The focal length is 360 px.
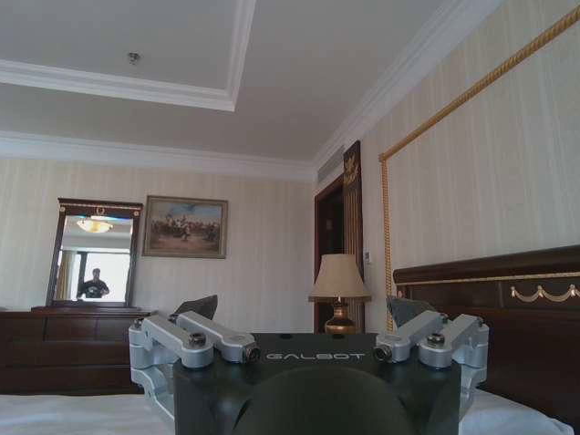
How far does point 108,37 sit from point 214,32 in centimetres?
67.5

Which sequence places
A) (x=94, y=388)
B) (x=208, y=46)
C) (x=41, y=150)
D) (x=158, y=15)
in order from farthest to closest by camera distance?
(x=41, y=150), (x=94, y=388), (x=208, y=46), (x=158, y=15)

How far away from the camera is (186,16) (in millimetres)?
2044

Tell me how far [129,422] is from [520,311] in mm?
1383

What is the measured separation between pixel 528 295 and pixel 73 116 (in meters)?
3.370

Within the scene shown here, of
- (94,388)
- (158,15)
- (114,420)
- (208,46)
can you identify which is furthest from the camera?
(94,388)

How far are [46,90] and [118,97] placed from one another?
49.5 cm

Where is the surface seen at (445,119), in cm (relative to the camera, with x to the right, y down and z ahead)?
(78.9, -50.0, 181.5)

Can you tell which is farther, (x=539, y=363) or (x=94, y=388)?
(x=94, y=388)

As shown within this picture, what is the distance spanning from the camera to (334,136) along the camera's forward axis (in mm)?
3267

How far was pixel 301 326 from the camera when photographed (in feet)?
11.790

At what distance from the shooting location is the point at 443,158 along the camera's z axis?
180.4 centimetres

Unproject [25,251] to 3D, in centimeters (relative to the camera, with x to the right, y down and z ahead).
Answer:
(-238.8, 30.4, 315.5)

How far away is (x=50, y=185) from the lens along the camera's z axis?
10.908 feet

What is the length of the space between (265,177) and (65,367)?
8.040 feet

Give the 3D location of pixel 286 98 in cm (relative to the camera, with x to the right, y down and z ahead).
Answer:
(-2.5, -89.6, 270.1)

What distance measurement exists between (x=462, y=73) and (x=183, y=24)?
5.168 feet

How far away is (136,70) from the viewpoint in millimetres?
2561

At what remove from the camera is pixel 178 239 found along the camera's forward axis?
11.450 ft

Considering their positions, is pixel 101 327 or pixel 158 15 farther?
pixel 101 327

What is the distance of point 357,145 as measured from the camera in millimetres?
2849

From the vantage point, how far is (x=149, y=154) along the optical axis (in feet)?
11.784

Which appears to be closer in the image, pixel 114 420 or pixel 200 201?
pixel 114 420
